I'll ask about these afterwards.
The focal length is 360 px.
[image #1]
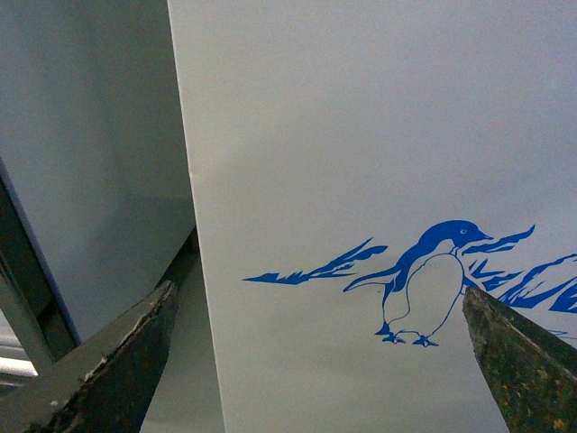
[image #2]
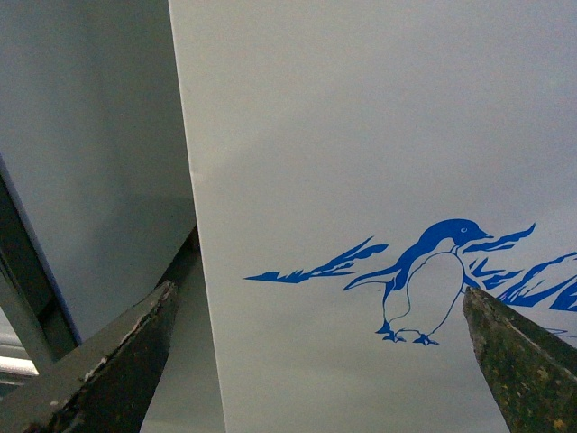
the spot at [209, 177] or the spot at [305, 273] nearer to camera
the spot at [209, 177]
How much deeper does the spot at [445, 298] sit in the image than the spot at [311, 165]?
1.9 inches
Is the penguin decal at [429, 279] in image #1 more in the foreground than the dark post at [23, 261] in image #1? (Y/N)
Y
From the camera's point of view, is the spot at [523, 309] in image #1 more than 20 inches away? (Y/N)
N
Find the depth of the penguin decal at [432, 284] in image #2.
10.9 inches
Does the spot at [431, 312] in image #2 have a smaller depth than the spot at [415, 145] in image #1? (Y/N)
N
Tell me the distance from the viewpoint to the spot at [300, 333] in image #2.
12.8 inches
